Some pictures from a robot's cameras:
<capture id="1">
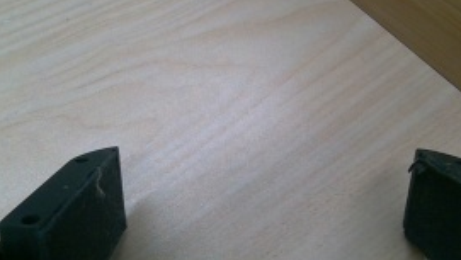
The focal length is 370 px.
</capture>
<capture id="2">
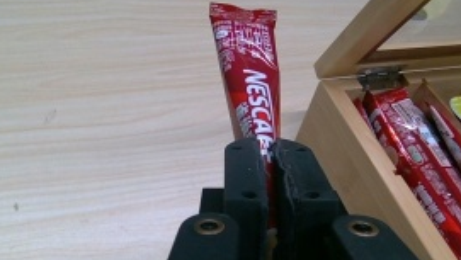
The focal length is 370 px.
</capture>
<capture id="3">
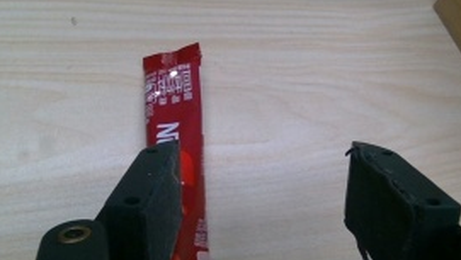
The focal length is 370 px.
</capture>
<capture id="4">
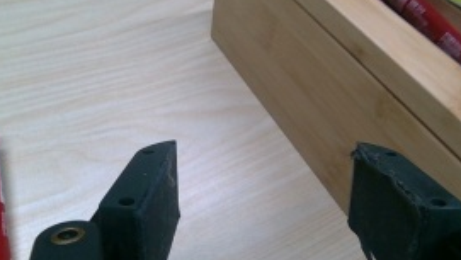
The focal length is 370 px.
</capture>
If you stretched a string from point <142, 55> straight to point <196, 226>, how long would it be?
about 5.2 in
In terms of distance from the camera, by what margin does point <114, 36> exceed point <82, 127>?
about 2.2 in
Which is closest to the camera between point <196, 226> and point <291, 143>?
point <196, 226>
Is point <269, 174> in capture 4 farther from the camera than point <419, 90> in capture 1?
yes
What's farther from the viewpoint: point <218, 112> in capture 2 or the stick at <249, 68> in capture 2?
point <218, 112> in capture 2
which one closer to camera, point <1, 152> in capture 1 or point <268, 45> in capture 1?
point <1, 152> in capture 1
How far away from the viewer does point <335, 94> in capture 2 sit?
about 9.5 in
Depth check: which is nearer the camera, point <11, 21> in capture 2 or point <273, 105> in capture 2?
point <273, 105> in capture 2
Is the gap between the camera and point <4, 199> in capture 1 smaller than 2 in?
no
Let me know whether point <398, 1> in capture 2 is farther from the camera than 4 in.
yes
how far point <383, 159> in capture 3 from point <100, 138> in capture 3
about 4.2 in
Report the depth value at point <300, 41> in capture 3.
about 7.6 in
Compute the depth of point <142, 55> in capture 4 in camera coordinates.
about 10.0 in
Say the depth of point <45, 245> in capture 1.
about 2.3 in
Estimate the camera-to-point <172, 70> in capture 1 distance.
about 5.1 in
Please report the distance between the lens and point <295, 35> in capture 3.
about 7.7 in
